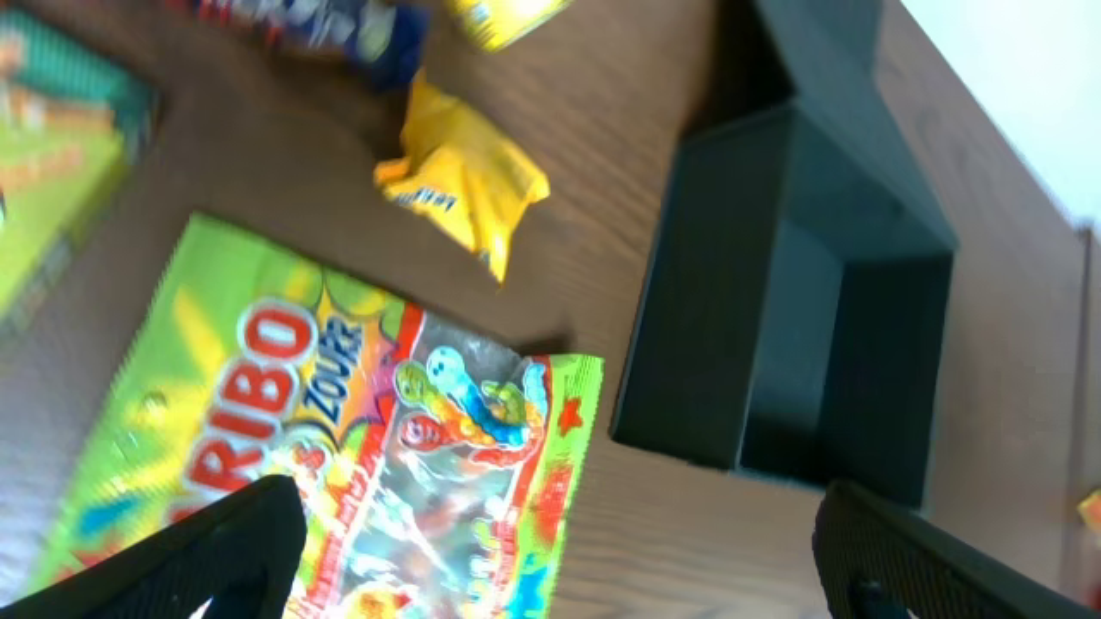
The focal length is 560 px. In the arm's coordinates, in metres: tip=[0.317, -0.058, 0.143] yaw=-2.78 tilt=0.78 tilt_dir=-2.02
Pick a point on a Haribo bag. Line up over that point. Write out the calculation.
Haribo bag: pixel (296, 377)
Going straight down, the gripper lands at: (339, 416)
Gap right in the image ≈ -0.013 m
Gap up in the image ≈ 0.013 m
Image right, in the arm's axes = (cos(yaw), sin(yaw)) = (cos(-2.78), sin(-2.78)) = (-0.935, -0.354)
Image up, in the arm's axes = (-sin(yaw), cos(yaw)) = (0.354, -0.935)
Move = gap right × image right + gap up × image up = -0.013 × (-0.935, -0.354) + 0.013 × (0.354, -0.935) = (0.017, -0.008) m
New position = tip + move = (0.317, -0.058) + (0.017, -0.008) = (0.334, -0.066) m
Length of the move = √(0.017² + (-0.008)²) = 0.019 m
Lined up already (within 0.02 m)? 0.019 < 0.02, so yes
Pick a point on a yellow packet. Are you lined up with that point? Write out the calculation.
Yellow packet: pixel (465, 179)
Going straight down, the gripper lands at: (339, 416)
Gap right in the image ≈ 0.043 m
Gap up in the image ≈ 0.092 m
Image right, in the arm's axes = (cos(yaw), sin(yaw)) = (cos(-2.78), sin(-2.78)) = (-0.935, -0.354)
Image up, in the arm's axes = (-sin(yaw), cos(yaw)) = (0.354, -0.935)
Move = gap right × image right + gap up × image up = 0.043 × (-0.935, -0.354) + 0.092 × (0.354, -0.935) = (-0.008, -0.101) m
New position = tip + move = (0.317, -0.058) + (-0.008, -0.101) = (0.309, -0.159) m
Length of the move = √((-0.008)² + (-0.101)²) = 0.101 m
Lined up (within 0.02 m)? 0.101 ≥ 0.02, so no
